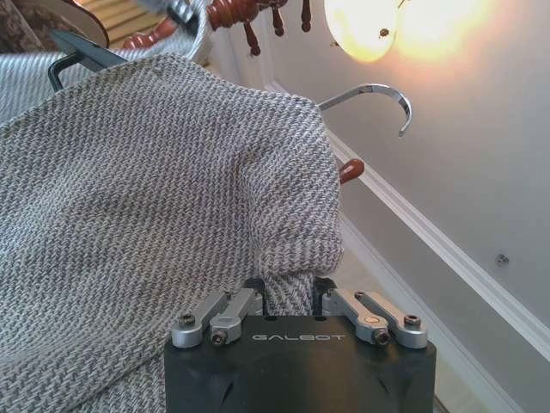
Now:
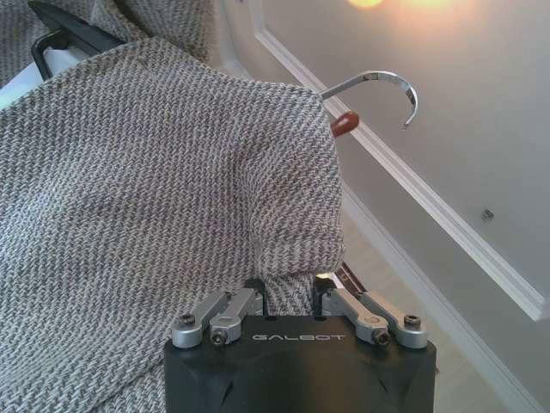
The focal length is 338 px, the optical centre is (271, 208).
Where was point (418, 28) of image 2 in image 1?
[418, 77]
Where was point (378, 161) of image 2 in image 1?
[385, 203]
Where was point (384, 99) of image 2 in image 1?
[388, 143]
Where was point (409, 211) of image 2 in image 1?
[418, 253]
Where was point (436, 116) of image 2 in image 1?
[440, 159]
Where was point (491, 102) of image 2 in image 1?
[493, 145]
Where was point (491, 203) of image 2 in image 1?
[501, 245]
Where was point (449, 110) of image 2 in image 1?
[452, 153]
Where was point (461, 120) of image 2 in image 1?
[465, 162]
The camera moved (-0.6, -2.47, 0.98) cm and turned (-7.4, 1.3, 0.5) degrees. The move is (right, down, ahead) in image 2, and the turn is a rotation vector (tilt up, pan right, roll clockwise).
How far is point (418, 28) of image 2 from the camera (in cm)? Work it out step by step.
Match in image 1: (418, 77)
Lens distortion: small
Corrected for the turn = (418, 77) rotated by (7.4, -1.3, -0.5) degrees = (416, 24)
Disparity in y = 24 - 28 = -4 px, too small to triangulate
Estimated depth: about 205.9 cm
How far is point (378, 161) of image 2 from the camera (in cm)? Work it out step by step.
Match in image 1: (385, 203)
Lens distortion: small
Corrected for the turn = (385, 203) rotated by (7.4, -1.3, -0.5) degrees = (377, 158)
Disparity in y = 158 - 161 = -3 px, too small to triangulate
Estimated depth: about 308.7 cm
